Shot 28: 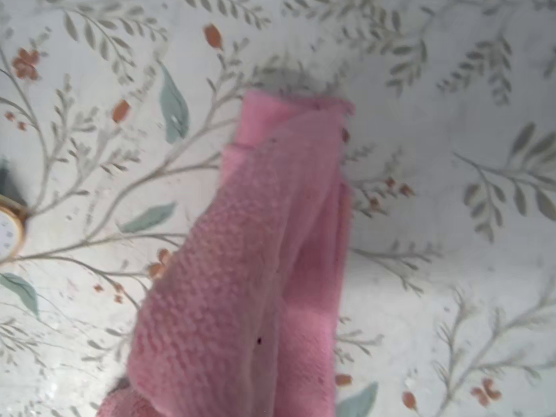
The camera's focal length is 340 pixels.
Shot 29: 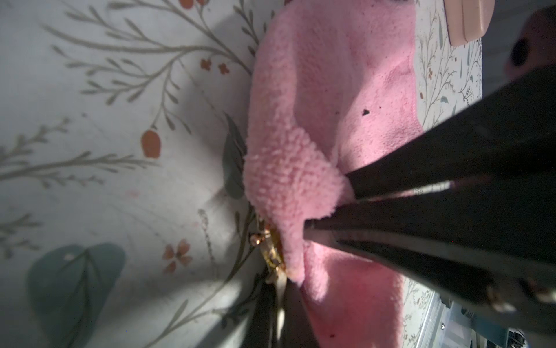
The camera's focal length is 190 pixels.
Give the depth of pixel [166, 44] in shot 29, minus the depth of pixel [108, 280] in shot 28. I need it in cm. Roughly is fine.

-8 centimeters

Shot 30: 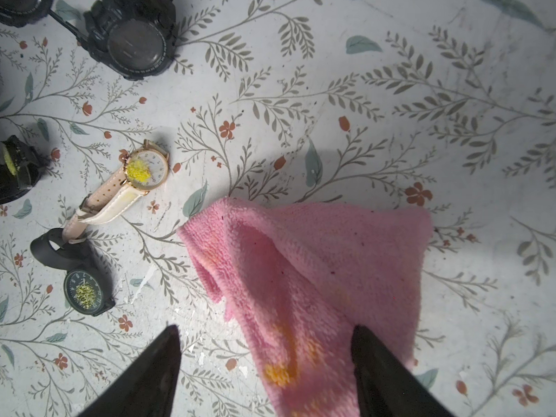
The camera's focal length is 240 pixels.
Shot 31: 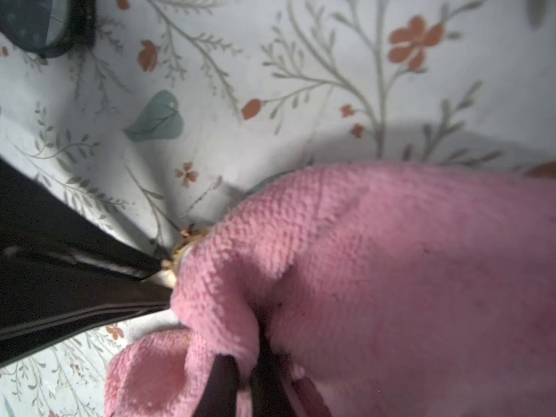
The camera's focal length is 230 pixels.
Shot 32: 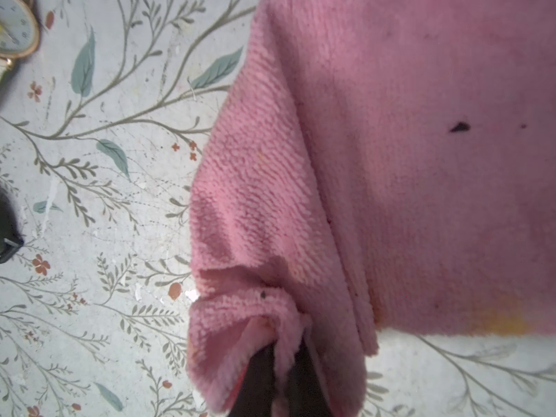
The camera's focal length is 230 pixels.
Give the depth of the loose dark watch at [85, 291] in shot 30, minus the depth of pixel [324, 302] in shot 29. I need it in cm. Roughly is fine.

10 centimeters

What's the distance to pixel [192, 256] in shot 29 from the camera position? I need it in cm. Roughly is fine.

7 centimeters

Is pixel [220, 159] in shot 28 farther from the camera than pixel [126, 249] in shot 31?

yes

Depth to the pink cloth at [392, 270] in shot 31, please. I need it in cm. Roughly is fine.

8 centimeters

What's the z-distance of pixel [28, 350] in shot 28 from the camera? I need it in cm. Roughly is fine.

14 centimeters

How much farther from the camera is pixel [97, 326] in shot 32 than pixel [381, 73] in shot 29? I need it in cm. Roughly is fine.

2 centimeters

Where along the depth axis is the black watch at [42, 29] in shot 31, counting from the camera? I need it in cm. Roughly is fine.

9 centimeters

